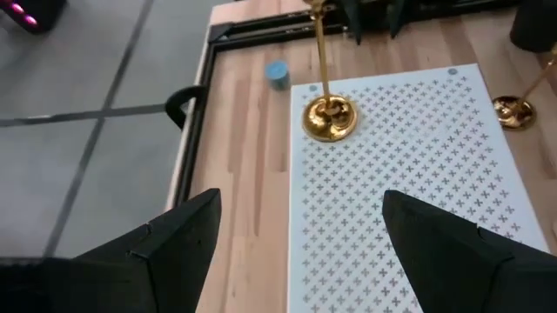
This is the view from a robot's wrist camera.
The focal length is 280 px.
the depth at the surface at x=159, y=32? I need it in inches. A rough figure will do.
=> 91in
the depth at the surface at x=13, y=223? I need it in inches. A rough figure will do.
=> 68in
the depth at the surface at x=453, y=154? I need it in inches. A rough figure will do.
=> 12in
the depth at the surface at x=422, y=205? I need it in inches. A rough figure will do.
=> 3in
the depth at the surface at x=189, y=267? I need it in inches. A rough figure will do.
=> 3in
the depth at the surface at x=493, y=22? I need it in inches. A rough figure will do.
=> 22in
